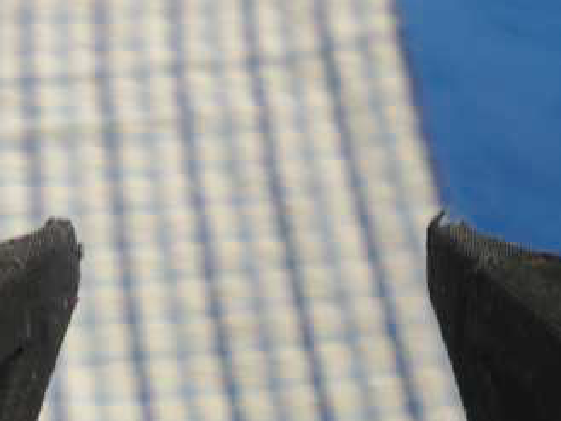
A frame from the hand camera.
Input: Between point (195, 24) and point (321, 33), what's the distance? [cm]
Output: around 4.5 cm
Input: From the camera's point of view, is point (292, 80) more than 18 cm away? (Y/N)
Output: Y
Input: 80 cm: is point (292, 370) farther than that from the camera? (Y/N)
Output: N
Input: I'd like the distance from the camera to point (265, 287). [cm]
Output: around 34.0 cm
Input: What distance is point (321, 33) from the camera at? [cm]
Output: around 38.9 cm
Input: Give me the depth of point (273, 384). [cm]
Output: around 32.4 cm
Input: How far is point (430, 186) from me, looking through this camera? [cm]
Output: around 36.0 cm
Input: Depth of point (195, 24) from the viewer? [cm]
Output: around 39.0 cm
